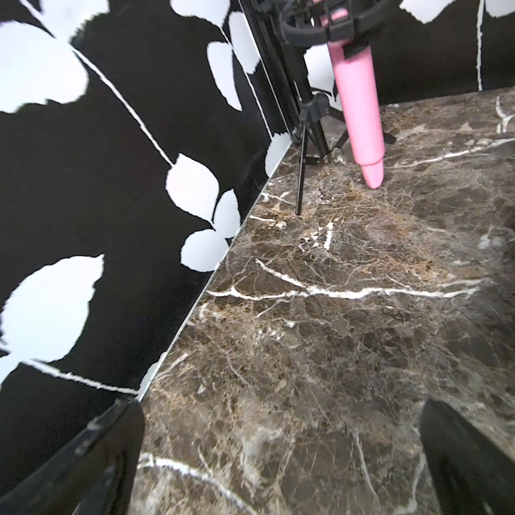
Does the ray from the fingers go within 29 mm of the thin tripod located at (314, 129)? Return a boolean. false
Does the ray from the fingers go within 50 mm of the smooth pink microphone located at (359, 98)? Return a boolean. false
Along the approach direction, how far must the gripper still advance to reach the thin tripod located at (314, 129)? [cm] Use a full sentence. The remaining forward travel before the fingers are even with the thin tripod located at (314, 129) is 33.6 cm.
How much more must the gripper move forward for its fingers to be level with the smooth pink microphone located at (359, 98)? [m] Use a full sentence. Looking down the gripper's axis, the fingertips are behind the smooth pink microphone located at (359, 98) by 0.230 m.
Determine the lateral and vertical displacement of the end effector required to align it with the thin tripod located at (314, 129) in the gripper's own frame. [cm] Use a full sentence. Aligning the claw with the thin tripod located at (314, 129) in gripper coordinates takes 4.5 cm to the right and 4.9 cm up.
